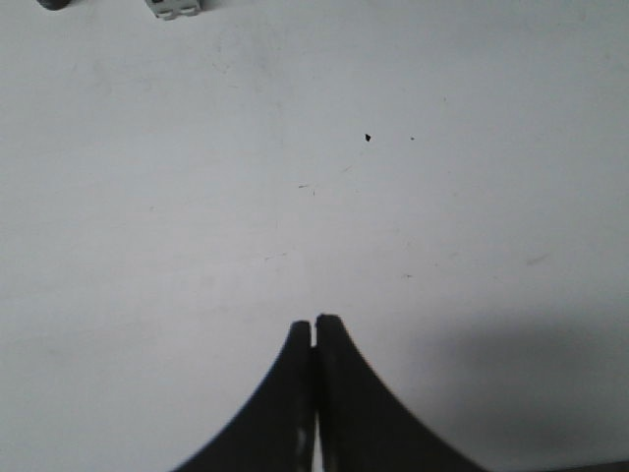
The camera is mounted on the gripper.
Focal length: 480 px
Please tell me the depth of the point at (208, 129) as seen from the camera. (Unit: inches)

approximately 13.9 in

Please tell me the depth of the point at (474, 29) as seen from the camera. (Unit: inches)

approximately 13.9 in

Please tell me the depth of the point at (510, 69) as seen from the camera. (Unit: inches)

approximately 13.5 in

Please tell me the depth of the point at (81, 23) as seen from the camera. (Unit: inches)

approximately 14.8 in

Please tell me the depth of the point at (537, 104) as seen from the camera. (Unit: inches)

approximately 13.3 in

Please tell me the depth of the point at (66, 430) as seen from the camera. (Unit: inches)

approximately 12.5 in

